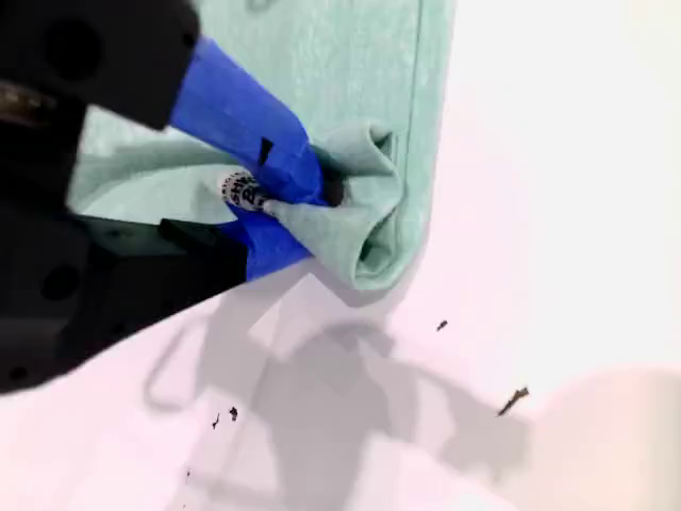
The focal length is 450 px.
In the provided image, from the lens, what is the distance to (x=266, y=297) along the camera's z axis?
5.57 inches

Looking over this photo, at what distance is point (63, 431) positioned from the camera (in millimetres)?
169

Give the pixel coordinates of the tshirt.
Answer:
(331, 54)

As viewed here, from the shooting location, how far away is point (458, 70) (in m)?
0.132

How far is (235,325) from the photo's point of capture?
138 mm

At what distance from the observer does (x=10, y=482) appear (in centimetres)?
18.4

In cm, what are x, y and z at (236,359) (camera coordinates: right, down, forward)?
(-3.8, 3.7, 13.6)

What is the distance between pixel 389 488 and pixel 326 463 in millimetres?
18

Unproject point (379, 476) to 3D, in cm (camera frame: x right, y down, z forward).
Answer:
(0.4, 6.8, 12.6)

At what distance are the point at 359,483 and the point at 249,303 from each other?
63 mm

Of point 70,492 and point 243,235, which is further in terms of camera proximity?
point 70,492

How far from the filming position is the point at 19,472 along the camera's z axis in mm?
181

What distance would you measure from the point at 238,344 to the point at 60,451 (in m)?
0.093

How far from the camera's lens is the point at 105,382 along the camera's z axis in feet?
0.529

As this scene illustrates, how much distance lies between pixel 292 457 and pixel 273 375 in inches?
0.97

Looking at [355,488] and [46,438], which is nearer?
[355,488]

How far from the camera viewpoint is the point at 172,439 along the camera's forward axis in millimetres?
144
